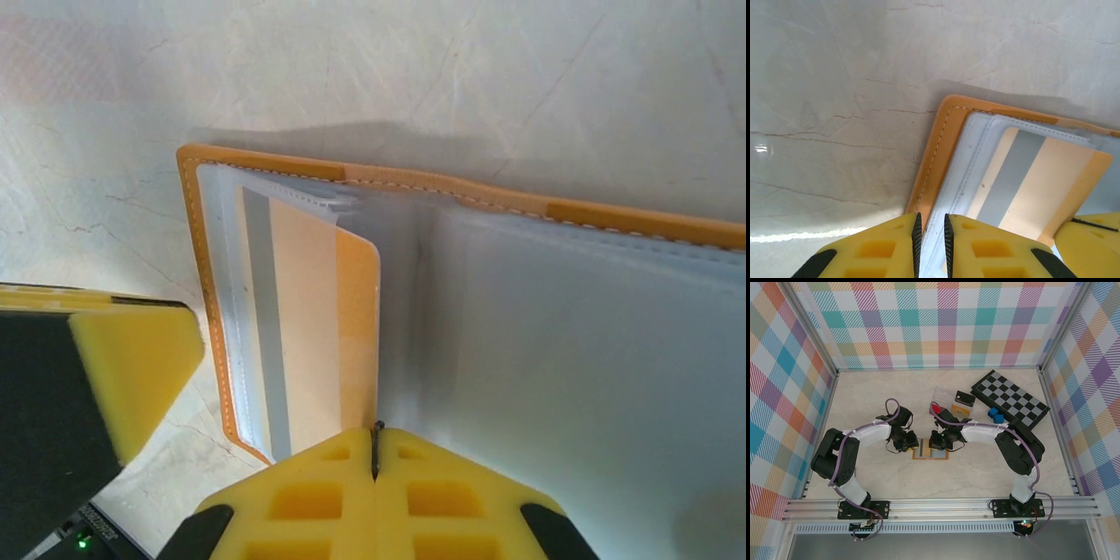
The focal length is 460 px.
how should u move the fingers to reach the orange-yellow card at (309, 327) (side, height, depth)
left 1.5 cm; up 1.7 cm; forward 2.2 cm
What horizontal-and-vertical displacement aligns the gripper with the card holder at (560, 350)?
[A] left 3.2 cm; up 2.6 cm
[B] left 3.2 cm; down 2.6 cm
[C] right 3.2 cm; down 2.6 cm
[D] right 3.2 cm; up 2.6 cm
[D]
